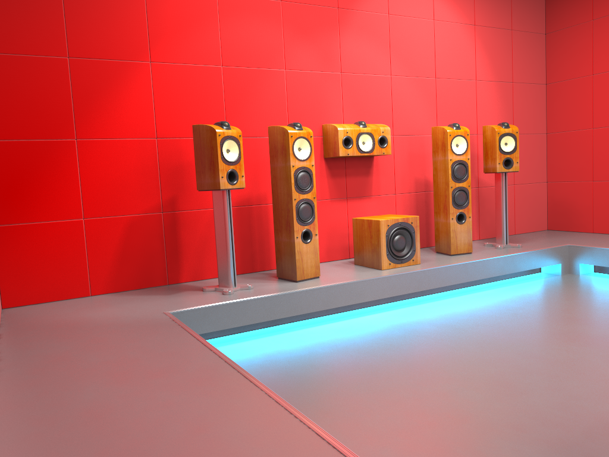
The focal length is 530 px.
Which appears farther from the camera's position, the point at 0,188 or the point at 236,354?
the point at 0,188

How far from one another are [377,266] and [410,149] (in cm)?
131

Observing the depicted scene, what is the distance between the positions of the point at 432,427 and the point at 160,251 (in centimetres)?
228

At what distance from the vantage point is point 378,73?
438cm

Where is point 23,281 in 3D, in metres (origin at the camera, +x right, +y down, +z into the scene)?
(-1.71, 0.32, 3.20)

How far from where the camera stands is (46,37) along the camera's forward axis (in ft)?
10.5

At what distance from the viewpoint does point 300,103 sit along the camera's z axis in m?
4.05

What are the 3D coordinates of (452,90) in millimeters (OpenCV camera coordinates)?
(1342, -1255, 4789)

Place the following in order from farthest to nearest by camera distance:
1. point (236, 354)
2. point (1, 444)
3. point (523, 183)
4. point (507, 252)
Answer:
point (523, 183) > point (507, 252) > point (236, 354) > point (1, 444)

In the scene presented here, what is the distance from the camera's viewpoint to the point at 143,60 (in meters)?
3.47

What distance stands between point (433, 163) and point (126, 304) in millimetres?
2633

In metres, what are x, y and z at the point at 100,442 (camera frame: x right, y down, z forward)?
(-0.56, 0.58, 1.44)

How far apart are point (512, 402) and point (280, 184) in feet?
6.51

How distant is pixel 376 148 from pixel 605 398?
8.21 ft

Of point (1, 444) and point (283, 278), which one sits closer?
point (1, 444)

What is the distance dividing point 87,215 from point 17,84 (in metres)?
0.86

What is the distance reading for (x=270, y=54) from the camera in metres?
3.90

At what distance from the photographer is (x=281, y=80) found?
13.0ft

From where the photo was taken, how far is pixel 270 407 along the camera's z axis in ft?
5.24

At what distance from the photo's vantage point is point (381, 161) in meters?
4.45

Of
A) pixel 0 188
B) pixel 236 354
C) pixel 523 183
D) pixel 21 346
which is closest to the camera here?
pixel 21 346

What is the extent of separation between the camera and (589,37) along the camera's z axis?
16.3 ft

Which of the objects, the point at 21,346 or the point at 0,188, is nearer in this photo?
the point at 21,346
